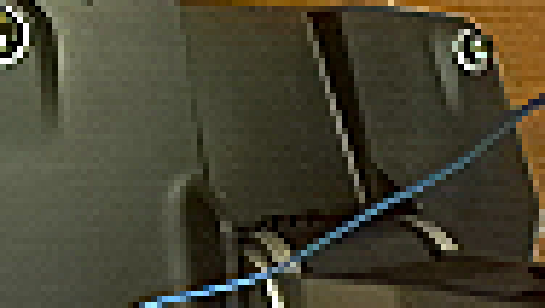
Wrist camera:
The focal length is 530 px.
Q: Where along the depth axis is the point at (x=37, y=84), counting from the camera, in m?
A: 0.422 m
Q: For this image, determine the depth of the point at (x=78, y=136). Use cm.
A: 43.0 cm
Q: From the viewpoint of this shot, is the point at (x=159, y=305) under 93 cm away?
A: yes
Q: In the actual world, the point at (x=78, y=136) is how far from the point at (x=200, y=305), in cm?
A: 17.2 cm
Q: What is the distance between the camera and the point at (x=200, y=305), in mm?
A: 429 mm
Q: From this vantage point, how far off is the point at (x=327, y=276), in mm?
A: 380 mm
